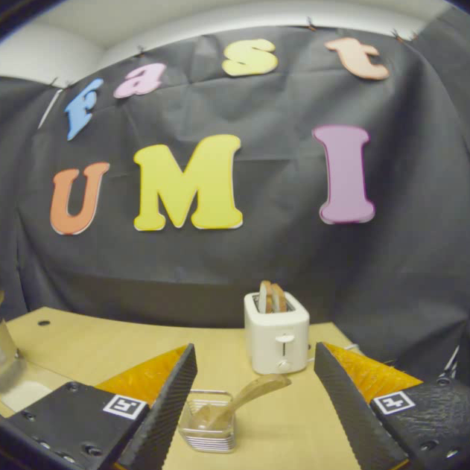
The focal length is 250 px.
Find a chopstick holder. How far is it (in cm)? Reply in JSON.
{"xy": [208, 421], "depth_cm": 24.0}
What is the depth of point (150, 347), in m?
0.604
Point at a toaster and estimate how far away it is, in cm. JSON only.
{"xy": [276, 333], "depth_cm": 45.8}
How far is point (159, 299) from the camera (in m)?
0.743
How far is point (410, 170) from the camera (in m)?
0.565
